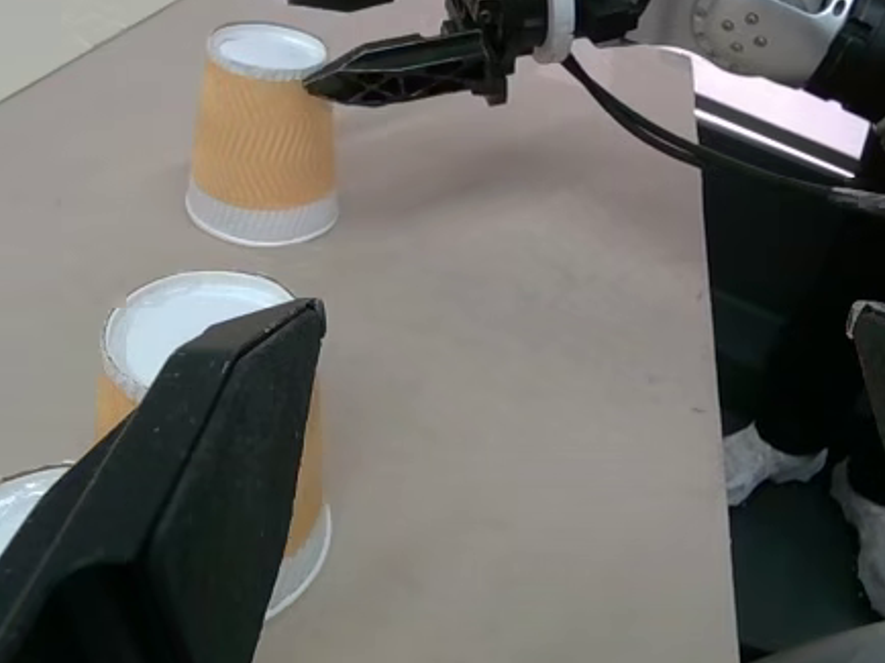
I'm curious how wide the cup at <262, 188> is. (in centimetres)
about 6.0 cm

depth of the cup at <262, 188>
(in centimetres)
about 36.7 cm

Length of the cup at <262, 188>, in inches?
about 3.9 in

